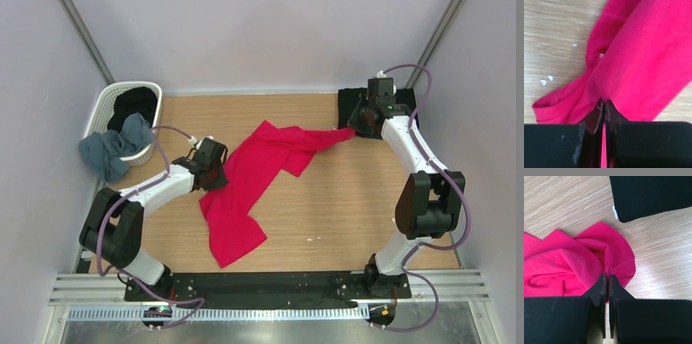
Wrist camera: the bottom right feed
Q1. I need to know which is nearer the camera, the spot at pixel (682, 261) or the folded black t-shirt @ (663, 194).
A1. The folded black t-shirt @ (663, 194).

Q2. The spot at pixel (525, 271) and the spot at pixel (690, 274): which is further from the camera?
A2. The spot at pixel (525, 271).

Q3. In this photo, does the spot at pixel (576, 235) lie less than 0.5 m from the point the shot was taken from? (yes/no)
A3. Yes.

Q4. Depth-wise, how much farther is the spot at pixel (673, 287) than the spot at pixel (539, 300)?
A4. 0.238 m.

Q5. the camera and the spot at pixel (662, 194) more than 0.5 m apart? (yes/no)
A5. No.

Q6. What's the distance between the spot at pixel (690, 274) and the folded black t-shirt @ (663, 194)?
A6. 0.157 m.

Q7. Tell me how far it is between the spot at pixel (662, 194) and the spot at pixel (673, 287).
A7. 0.177 m.

